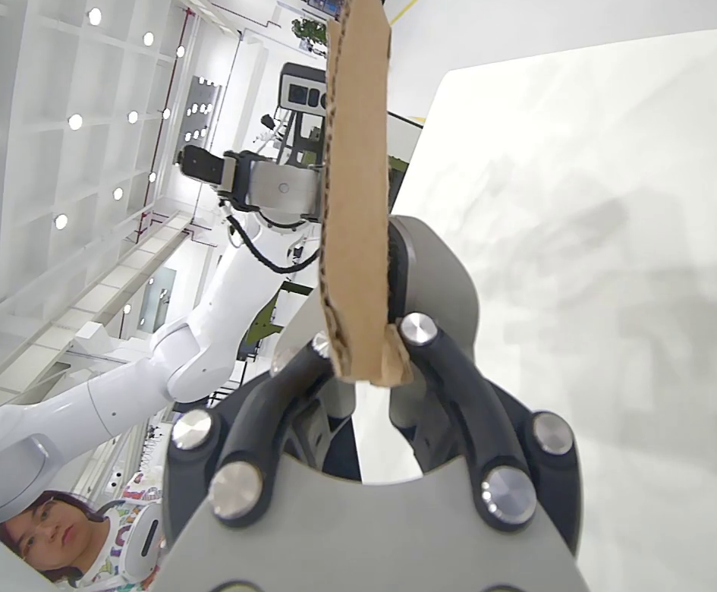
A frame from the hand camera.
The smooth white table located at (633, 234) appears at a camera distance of 0.21 meters.
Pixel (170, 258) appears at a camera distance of 5.60 meters.
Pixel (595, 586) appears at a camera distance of 0.20 meters.
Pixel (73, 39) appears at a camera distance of 3.69 meters.
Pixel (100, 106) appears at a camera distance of 4.40 meters.
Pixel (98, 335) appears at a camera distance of 4.66 meters.
